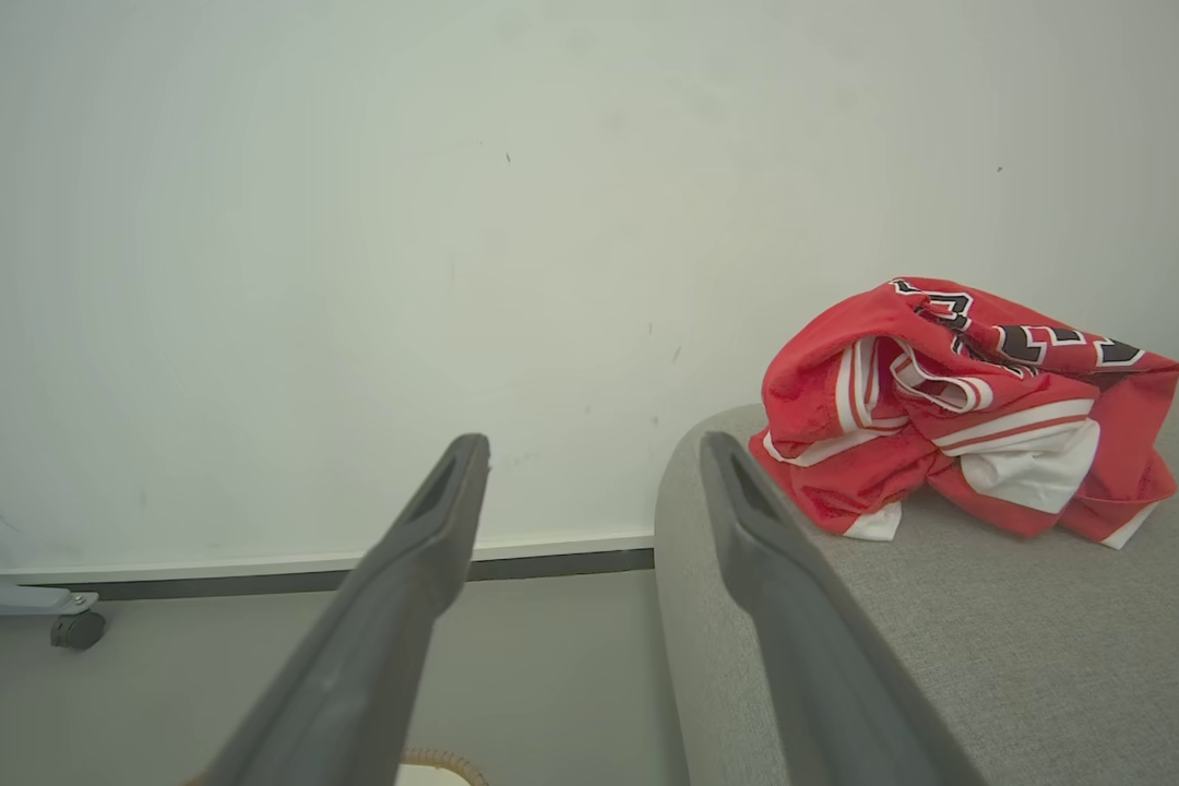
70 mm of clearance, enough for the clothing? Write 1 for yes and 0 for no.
0

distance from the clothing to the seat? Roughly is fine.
128 mm

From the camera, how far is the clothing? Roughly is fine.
286 mm

